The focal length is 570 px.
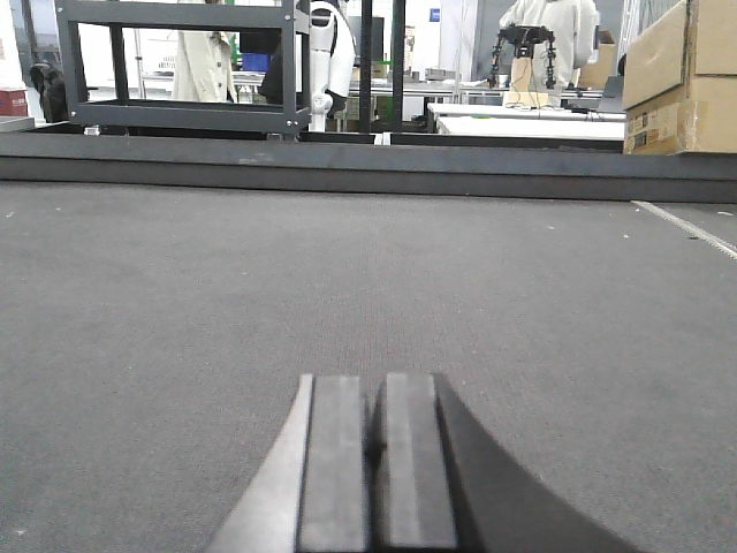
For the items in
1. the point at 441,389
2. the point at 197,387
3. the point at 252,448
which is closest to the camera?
the point at 441,389

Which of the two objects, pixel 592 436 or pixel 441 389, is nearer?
pixel 441 389

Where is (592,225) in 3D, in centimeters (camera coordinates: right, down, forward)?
(32.7, -4.7, 83.3)

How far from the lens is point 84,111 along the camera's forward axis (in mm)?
1669

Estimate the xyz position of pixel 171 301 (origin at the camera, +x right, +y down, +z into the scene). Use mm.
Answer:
(-185, 41, 537)

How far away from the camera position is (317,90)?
2256 millimetres

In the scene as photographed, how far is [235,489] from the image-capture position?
12.31 inches

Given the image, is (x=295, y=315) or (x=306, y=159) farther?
(x=306, y=159)

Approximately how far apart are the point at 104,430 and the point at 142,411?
0.026 metres

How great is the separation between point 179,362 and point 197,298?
0.393ft

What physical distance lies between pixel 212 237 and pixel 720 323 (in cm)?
56.5

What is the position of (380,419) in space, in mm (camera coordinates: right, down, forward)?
(2, 28, 97)

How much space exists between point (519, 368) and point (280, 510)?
39.5 cm

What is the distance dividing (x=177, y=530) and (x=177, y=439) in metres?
0.074

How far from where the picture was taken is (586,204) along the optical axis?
953 millimetres

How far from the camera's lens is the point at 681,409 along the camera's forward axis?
39.8 cm

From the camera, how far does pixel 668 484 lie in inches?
12.93

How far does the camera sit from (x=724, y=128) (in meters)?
0.921

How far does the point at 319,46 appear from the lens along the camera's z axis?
2195 millimetres

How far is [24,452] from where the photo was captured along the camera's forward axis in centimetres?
33.4

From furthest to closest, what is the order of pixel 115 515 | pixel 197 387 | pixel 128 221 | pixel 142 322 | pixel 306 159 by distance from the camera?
pixel 306 159 > pixel 128 221 > pixel 142 322 > pixel 197 387 > pixel 115 515

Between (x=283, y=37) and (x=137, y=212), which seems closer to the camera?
(x=137, y=212)

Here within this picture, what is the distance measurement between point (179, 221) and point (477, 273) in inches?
16.41
